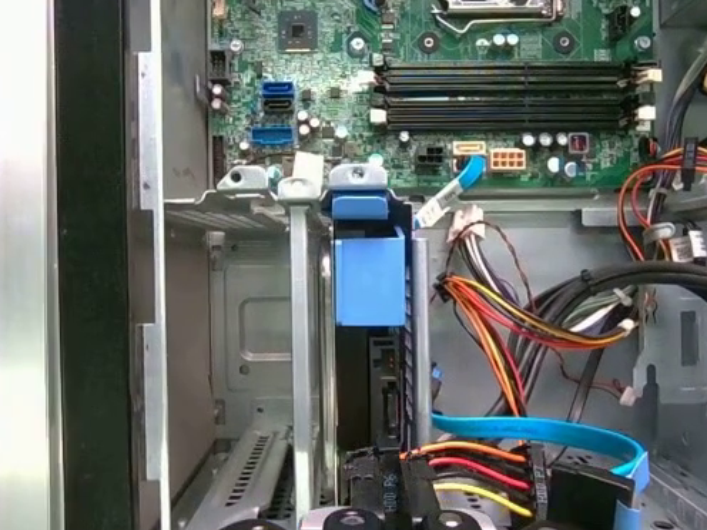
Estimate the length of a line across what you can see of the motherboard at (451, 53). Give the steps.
Physical size ≈ 24.5 cm
Opposite edges: (210, 53), (652, 53)
Apparent size = 652 - 210 = 442 px
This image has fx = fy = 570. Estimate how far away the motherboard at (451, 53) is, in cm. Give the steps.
Depth = focal length · physical size / apparent size = 570 · 24.5 / 442 = 31.6 cm
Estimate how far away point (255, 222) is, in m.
0.252
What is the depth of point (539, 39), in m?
0.313
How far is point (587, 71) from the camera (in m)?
0.309
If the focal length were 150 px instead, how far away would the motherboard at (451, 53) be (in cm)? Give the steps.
Depth = focal length · physical size / apparent size = 150 · 24.5 / 442 = 8.3 cm
